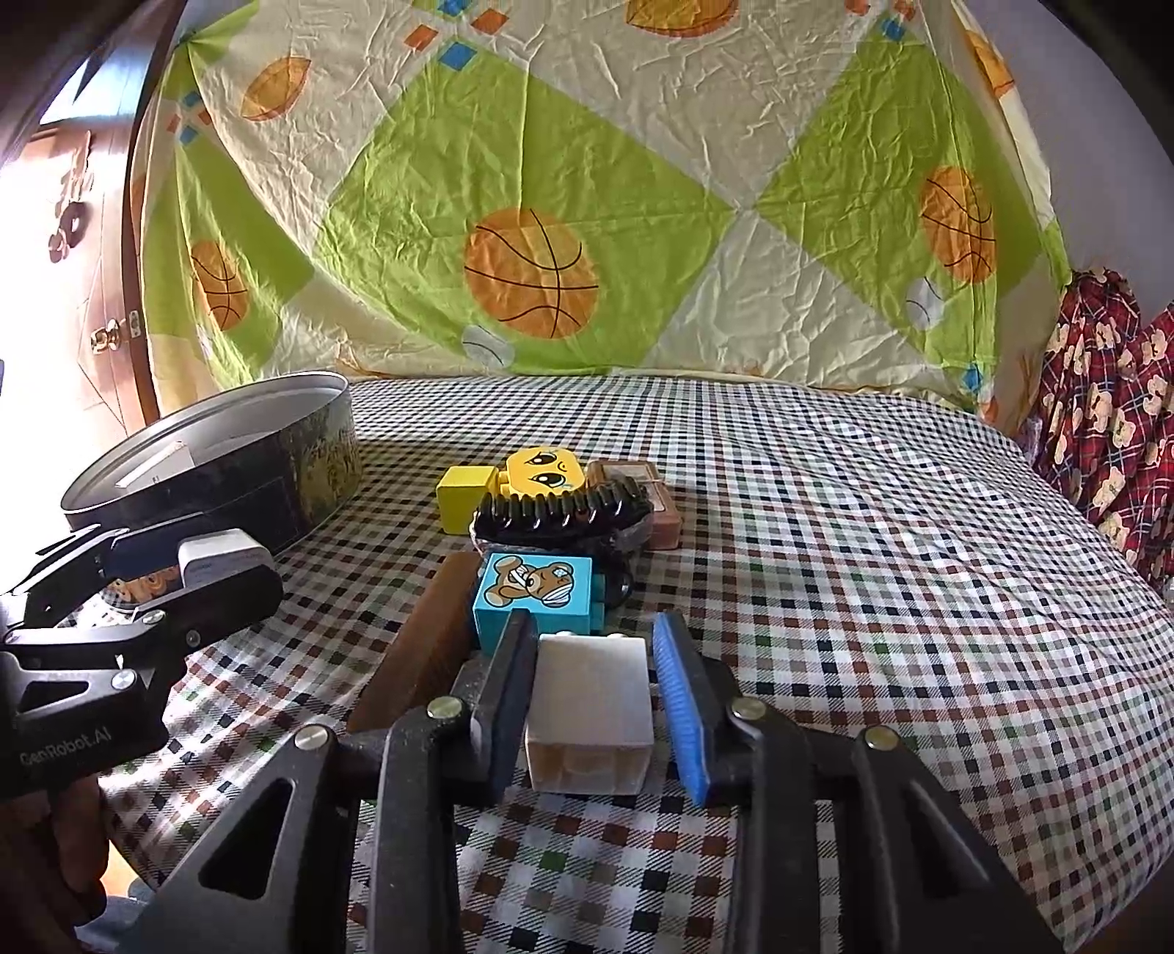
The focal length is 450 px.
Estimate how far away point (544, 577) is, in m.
0.15
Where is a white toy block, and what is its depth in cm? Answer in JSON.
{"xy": [588, 726], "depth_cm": 10.0}
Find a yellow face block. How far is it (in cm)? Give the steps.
Position in the image: (536, 472)
Edges: (504, 472), (581, 468)
Span in the image = √((581 - 504)² + (472 - 468)²) = 77 px
True span ≈ 4.0 cm
Distance = focal length · true span / span in the image = 450 · 4.0 / 77 = 23.4 cm
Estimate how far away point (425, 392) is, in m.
0.49
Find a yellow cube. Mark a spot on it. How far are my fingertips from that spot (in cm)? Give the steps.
Where the fingertips would meet: at (595, 629), depth ≈ 12.9 cm
Yellow cube: at (462, 488), depth ≈ 22.2 cm
Forward = object depth - fingertip depth = 22.2 - 12.9 = 9.3 cm
Right of the fingertips ≈ -6.7 cm
Down from the fingertips ≈ -4.5 cm
Distance = √(forward² + right² + down²) = √(9.3² + (-6.7)² + (-4.5)²) = 12.3 cm
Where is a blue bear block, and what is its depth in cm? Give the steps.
Position in the image: (560, 591)
Edges: (473, 604), (601, 600)
Span in the image = √((601 - 473)² + (604 - 600)²) = 128 px
True span ≈ 4.2 cm
Distance = focal length · true span / span in the image = 450 · 4.2 / 128 = 14.8 cm
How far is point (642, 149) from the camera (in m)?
0.37
